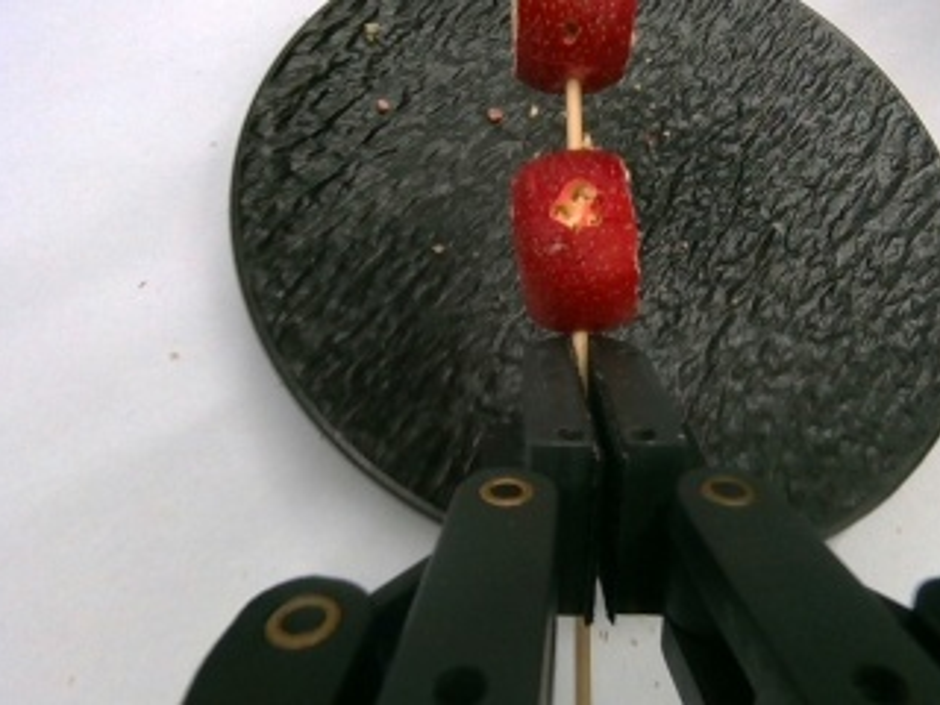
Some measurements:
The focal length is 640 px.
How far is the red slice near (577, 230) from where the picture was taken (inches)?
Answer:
3.5 in.
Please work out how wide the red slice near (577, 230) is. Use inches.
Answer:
0.7 in.
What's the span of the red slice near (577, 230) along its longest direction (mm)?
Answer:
26 mm.
